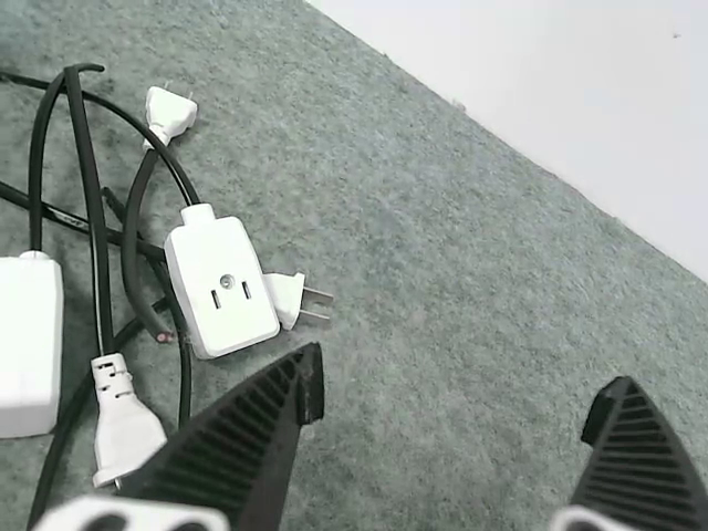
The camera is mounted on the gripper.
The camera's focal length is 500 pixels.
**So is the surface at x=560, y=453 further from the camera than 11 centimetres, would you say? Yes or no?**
Yes.

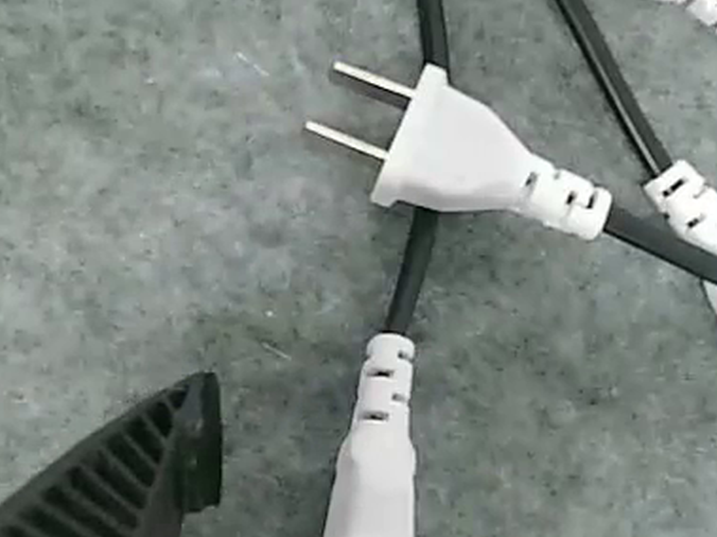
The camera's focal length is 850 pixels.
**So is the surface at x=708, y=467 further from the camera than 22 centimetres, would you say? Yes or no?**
No.

